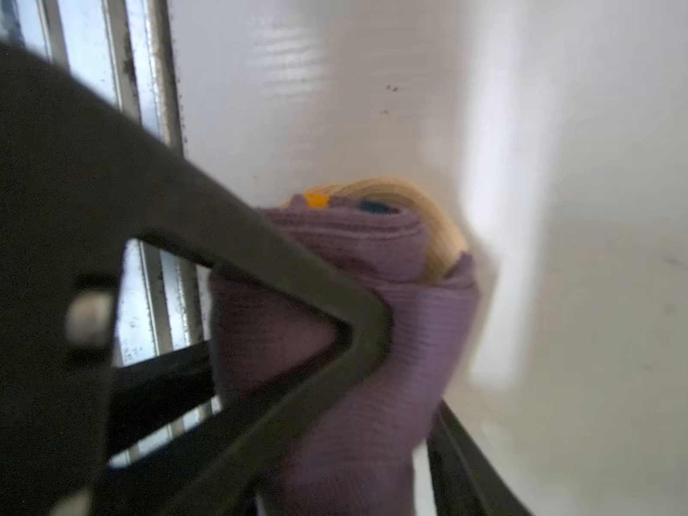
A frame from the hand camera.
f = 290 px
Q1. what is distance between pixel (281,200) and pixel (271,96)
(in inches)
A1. 1.3 inches

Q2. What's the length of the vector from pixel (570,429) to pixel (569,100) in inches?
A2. 4.0 inches

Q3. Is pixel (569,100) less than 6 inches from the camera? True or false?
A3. true

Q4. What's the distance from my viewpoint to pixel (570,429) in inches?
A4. 3.9 inches

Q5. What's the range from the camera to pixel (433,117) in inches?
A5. 3.5 inches

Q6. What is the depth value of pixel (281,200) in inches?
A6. 4.2 inches

